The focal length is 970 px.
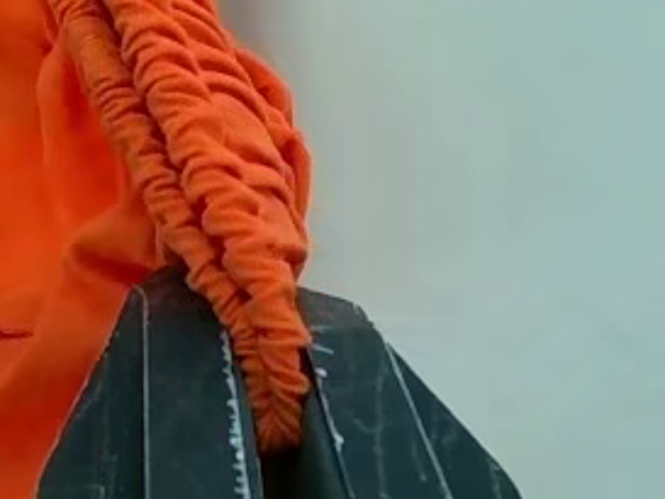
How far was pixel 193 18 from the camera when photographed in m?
0.089

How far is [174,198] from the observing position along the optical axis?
7.8 cm

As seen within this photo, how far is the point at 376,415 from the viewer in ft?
0.227

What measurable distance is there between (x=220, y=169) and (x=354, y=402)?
0.023 meters

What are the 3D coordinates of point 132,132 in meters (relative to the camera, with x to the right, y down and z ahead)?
(-0.017, -0.010, 0.081)

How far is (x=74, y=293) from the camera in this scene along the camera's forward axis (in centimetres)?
10.0

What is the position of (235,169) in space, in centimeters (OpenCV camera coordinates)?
(-0.8, -0.7, 8.0)

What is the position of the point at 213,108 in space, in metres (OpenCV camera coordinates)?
(-0.010, -0.012, 0.083)

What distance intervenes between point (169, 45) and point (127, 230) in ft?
0.056

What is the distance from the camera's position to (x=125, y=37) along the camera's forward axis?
85mm

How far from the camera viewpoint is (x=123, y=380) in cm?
6.8

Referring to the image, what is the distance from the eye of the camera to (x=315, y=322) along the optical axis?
76 millimetres

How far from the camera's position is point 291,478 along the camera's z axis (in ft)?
0.227

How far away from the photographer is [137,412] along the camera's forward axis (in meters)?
0.066
